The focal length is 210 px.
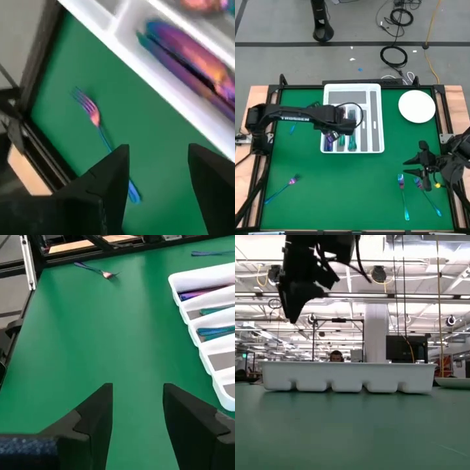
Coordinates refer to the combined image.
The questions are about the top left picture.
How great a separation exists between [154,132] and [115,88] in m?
0.09

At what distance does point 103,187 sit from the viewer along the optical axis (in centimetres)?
6.4

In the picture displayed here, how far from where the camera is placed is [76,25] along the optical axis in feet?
1.10

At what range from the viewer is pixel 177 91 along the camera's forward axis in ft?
0.71

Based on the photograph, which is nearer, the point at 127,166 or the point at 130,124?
the point at 127,166

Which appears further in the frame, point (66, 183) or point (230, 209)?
point (66, 183)

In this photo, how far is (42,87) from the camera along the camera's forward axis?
1.382 feet

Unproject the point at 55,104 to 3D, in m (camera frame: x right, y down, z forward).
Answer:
(-0.115, -0.024, 0.409)

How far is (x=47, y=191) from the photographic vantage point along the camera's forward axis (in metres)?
0.48

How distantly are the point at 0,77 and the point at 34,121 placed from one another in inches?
83.85

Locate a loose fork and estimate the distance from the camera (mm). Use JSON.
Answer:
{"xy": [94, 121], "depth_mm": 352}

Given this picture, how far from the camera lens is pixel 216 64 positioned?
198 mm

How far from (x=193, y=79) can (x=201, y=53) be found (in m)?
0.03

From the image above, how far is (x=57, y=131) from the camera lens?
16.56 inches

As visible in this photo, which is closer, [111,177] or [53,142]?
[111,177]

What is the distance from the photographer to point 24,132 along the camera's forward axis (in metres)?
0.47

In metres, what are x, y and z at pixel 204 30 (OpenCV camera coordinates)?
(0.086, -0.086, 0.201)

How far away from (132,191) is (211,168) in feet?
0.90
